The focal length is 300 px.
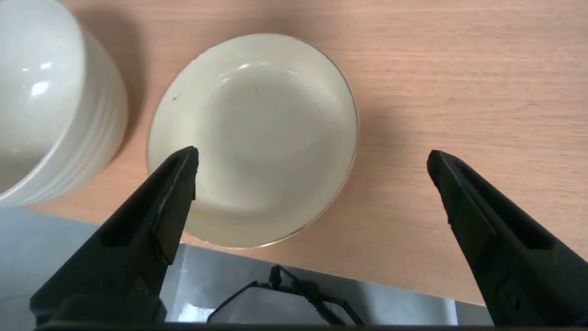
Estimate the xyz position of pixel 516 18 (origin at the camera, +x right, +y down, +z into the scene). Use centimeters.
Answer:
(12.9, -8.5, 17.3)

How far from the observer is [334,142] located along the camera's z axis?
18.4cm

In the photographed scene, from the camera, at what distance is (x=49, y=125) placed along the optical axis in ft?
0.806

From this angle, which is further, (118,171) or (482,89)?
(118,171)

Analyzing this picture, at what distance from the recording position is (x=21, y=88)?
0.831 ft

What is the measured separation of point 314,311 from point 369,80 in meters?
0.738

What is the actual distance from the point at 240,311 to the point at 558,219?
0.832 metres

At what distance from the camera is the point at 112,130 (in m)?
0.209

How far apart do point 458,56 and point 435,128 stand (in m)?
0.045

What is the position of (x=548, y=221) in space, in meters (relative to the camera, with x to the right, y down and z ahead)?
(0.135, 0.029, 0.159)

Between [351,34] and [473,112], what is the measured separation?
8.9cm

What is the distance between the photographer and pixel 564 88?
0.530 feet

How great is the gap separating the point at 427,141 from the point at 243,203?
121 millimetres

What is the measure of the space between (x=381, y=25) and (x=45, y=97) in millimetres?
269

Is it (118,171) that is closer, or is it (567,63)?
(567,63)

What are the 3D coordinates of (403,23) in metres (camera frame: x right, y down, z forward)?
(0.070, -0.090, 0.190)

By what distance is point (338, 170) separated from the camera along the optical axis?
17.9cm

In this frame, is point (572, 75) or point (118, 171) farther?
point (118, 171)

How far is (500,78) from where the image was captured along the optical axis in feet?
0.558

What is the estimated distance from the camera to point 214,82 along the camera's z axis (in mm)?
210

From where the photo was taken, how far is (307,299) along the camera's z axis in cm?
79.5
